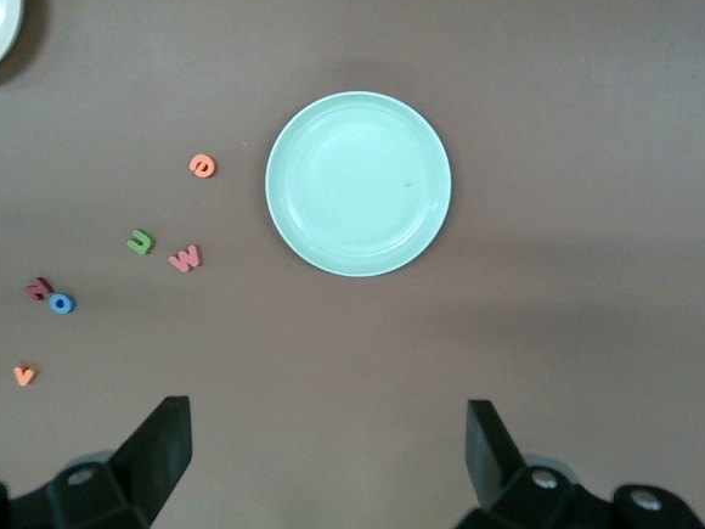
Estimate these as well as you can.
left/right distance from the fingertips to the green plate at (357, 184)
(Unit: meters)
right: 0.007
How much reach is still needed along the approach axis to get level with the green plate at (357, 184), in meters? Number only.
0.371
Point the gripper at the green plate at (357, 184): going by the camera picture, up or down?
up
